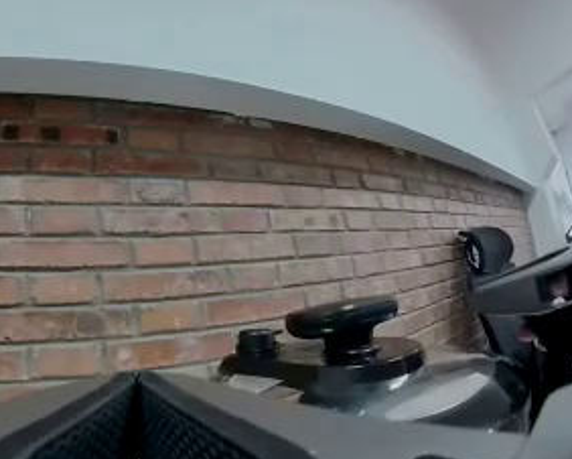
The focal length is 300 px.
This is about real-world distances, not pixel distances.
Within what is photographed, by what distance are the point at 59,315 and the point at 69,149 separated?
0.990 feet

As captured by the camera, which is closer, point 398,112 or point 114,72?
point 114,72

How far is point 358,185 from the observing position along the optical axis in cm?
92.3

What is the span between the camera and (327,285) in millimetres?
745

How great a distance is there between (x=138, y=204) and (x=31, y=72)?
0.976ft

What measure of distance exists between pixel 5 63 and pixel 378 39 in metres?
1.069

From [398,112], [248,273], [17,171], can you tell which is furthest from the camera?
[398,112]

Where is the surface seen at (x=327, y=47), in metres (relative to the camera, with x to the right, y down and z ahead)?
(0.136, -0.455, 0.775)

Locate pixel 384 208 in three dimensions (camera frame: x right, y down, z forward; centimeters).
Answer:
(29.2, -6.1, 98.3)

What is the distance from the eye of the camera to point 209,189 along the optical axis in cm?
60.6

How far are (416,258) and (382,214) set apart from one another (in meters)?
0.201

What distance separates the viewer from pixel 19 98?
1.281ft

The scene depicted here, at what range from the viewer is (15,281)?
0.332 meters

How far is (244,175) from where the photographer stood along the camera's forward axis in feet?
2.202

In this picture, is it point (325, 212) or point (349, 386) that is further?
point (325, 212)

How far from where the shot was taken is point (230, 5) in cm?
60.6

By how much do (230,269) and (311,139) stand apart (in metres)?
0.444

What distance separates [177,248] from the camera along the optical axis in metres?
0.528

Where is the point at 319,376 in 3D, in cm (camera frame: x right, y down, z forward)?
(2.8, 10.1, 21.8)

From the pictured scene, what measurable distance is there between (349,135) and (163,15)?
58.6 centimetres

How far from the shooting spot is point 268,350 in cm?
27.4

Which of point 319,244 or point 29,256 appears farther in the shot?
point 319,244

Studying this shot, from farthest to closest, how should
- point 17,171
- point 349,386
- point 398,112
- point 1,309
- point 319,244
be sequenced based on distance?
point 398,112 > point 319,244 > point 17,171 > point 1,309 > point 349,386
